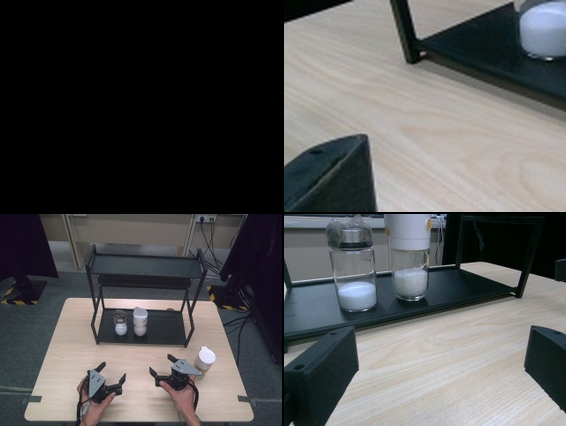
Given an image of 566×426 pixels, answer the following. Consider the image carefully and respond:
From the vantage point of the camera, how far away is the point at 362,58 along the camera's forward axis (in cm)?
39.9

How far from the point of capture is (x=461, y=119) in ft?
0.939

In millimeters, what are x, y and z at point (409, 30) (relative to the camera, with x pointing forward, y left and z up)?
(360, 11, 59)

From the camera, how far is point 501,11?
41.7cm

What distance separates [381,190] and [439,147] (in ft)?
0.145

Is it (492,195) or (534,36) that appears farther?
(534,36)

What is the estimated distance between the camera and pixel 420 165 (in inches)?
9.89

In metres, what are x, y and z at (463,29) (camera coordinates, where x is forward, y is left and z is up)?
(0.391, -0.034, 0.068)

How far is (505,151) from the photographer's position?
24.7 cm

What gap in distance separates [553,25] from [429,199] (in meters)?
0.153

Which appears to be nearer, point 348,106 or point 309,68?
point 348,106

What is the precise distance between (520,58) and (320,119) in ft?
0.481

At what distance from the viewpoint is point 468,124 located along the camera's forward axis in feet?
0.912

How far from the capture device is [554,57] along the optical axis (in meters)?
0.309

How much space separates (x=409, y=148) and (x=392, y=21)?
23.8cm

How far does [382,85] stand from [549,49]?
12.9cm

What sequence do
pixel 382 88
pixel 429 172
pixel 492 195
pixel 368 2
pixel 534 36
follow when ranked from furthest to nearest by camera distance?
pixel 368 2 → pixel 382 88 → pixel 534 36 → pixel 429 172 → pixel 492 195

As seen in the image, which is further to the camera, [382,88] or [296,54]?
[296,54]

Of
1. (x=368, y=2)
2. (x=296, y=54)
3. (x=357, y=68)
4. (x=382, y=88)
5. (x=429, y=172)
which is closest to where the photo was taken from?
(x=429, y=172)

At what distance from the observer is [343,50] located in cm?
42.2

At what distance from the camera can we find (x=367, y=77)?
366mm

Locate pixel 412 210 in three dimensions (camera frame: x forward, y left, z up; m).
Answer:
(0.220, 0.005, -0.052)
